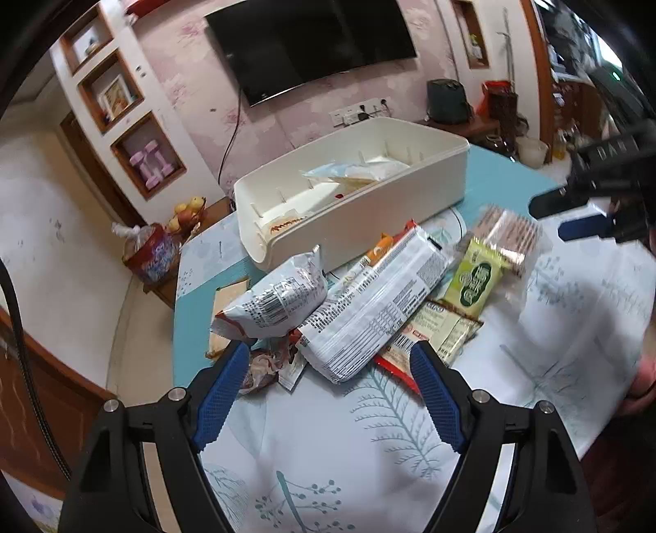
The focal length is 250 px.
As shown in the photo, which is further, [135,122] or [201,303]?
[135,122]

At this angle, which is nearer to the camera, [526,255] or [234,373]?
[234,373]

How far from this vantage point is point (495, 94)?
104.3 cm

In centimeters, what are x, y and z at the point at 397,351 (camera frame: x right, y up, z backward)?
(6.4, -6.6, -21.2)

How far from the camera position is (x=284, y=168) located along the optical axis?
434mm

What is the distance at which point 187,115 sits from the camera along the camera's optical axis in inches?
37.70

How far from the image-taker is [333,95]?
3.816 ft

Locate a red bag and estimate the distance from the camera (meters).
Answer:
(154, 254), 0.841 meters

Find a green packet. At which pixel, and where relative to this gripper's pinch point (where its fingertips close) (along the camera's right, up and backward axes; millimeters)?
[476, 283], offset (140, 30, -73)

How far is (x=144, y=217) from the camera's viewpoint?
1087mm

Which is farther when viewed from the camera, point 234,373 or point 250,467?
point 250,467

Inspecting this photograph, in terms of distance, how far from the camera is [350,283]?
0.216 m

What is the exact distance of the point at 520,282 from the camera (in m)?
0.194

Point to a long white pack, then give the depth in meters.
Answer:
(369,304), 0.208 meters

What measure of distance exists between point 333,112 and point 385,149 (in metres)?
1.036

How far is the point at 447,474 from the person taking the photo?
0.133 meters

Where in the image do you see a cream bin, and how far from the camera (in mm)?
(369,209), 268 mm

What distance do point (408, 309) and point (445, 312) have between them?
0.122 ft

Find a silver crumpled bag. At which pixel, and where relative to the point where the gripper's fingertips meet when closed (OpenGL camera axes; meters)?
(275,304), offset (-0.041, 0.013, -0.072)

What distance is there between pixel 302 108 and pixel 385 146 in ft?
3.277

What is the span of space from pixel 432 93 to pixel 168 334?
7.624 feet

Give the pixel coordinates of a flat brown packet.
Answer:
(230,299)

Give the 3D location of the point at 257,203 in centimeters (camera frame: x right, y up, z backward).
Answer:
(-12.9, 14.2, -45.5)
